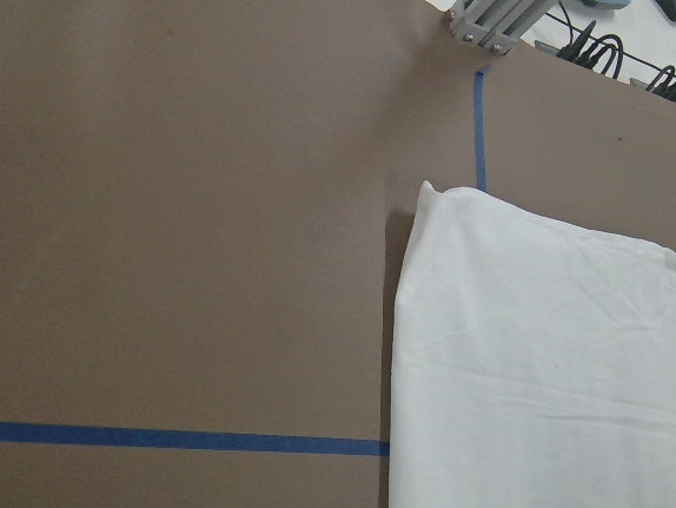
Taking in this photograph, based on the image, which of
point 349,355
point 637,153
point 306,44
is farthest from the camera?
point 637,153

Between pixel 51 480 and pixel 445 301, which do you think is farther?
pixel 445 301

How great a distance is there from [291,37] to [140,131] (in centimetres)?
15.3

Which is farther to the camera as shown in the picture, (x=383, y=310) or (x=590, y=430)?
(x=590, y=430)

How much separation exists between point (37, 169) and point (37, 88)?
0.186 feet

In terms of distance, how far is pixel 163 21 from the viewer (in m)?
0.41

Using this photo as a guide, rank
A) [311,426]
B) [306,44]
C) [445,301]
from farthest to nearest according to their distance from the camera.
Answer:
[306,44] > [445,301] > [311,426]

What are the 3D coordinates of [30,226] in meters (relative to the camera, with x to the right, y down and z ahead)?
(-0.183, -0.016, 0.329)

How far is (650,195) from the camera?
0.57 metres

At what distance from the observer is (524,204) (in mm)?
497

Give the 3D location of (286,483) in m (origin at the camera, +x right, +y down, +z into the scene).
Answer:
(-0.032, 0.143, 0.340)

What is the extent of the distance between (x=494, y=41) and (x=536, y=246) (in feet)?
0.67

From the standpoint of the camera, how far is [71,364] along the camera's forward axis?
31.5 cm

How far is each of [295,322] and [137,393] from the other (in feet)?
0.35

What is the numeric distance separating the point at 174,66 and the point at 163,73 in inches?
0.43

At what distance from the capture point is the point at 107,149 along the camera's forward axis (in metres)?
0.36

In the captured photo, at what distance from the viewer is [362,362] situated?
0.39 m

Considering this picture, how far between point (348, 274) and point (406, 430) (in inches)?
4.63

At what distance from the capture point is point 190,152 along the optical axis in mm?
383

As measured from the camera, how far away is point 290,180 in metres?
0.41

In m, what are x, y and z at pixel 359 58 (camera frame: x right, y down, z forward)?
(0.019, -0.167, 0.470)

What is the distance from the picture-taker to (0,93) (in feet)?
1.13

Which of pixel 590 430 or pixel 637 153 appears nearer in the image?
pixel 590 430
